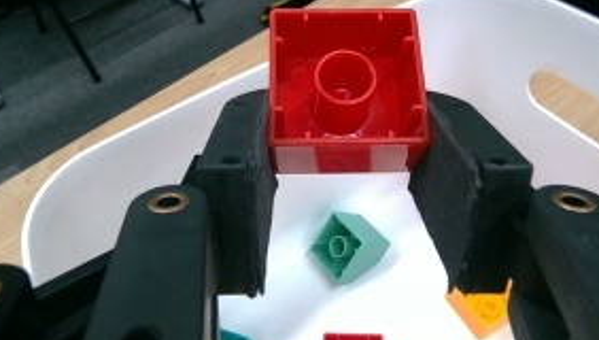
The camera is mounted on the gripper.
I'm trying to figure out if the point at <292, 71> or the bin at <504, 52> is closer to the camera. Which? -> the point at <292, 71>
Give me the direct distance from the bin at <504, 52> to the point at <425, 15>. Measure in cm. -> ~5.4 centimetres
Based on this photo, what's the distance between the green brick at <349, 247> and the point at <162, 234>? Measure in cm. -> ~22.3 centimetres
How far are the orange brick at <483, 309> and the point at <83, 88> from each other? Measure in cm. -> ~159.2 centimetres
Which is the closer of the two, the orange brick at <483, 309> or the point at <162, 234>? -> the point at <162, 234>
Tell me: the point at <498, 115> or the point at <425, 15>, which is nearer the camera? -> the point at <425, 15>
